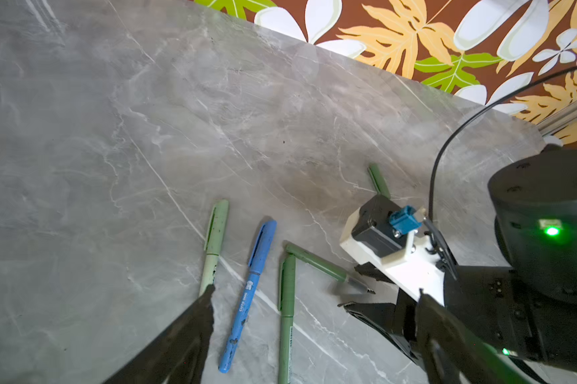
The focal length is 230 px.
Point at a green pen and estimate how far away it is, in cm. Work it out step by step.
Pixel: (323, 265)
Edge pixels: (286, 244), (374, 293)
Size in the image = √((374 − 286)² + (293 − 244)²) = 101 px
Real size ≈ 12.7 cm
Distance from the camera = focal length × real size ÷ size in the image = 230 × 12.7 ÷ 101 = 28.9 cm
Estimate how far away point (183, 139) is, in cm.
28.7
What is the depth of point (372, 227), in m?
0.151
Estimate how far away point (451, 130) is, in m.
0.496
